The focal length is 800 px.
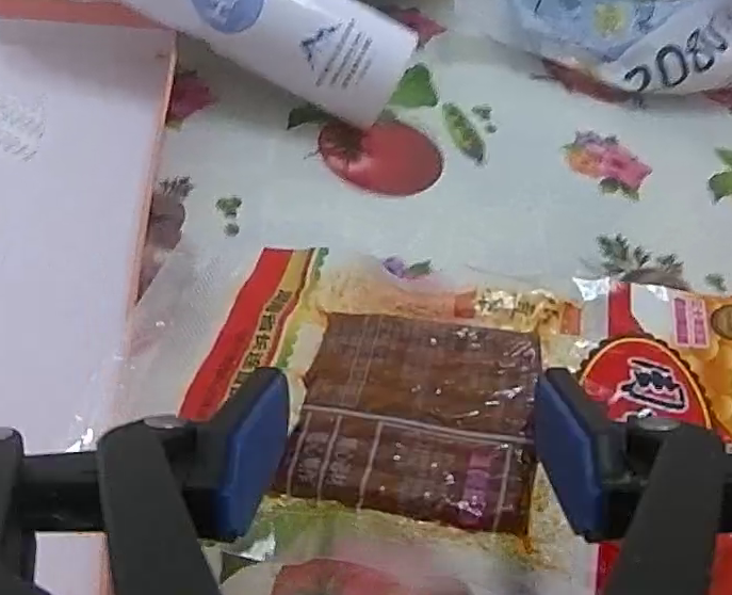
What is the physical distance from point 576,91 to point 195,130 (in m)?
0.248

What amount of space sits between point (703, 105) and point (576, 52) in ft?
0.372

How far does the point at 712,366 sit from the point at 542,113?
0.321 meters

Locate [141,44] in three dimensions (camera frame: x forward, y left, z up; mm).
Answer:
(421, 128, 139)

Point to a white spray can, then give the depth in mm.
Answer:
[223, 0], 369 mm

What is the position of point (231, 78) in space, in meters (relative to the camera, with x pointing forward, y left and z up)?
(0.438, 0.077, 0.123)

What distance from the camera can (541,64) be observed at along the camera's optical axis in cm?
50.7

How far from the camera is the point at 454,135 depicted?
0.437 meters

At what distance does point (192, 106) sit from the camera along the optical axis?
0.416 m

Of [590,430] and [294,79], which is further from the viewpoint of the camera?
[294,79]

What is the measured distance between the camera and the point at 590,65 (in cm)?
48.4

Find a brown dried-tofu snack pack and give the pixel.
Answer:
(415,395)

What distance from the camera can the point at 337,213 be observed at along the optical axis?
1.238 ft

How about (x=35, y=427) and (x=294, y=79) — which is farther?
(x=294, y=79)

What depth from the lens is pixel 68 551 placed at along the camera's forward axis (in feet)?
0.784

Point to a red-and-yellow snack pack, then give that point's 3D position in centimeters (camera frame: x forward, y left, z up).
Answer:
[692, 373], at (17.4, -7.5, -1.9)

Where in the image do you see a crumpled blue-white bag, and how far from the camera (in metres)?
(638, 21), 0.516 metres

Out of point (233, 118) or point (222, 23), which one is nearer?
point (222, 23)

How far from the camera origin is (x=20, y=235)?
1.070 ft

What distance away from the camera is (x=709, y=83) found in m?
0.495

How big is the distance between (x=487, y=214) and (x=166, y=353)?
0.178 meters
